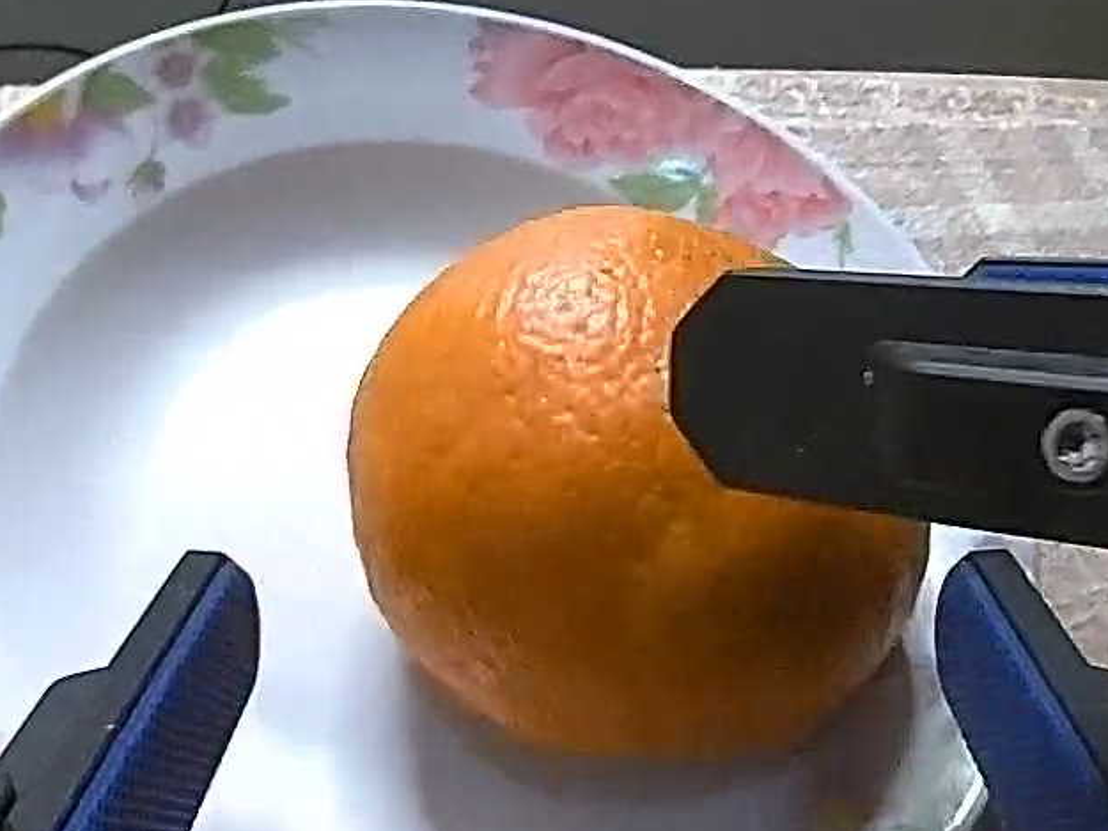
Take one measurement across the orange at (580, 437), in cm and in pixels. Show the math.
Real size ~ 6.8 cm
Edges: (477, 247), (753, 756)
Size in the image = sqrt((753 - 477)**2 + (756 - 247)**2) = 579 px
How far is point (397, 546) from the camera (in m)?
0.12
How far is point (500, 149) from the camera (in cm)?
20.2
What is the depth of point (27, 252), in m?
0.16
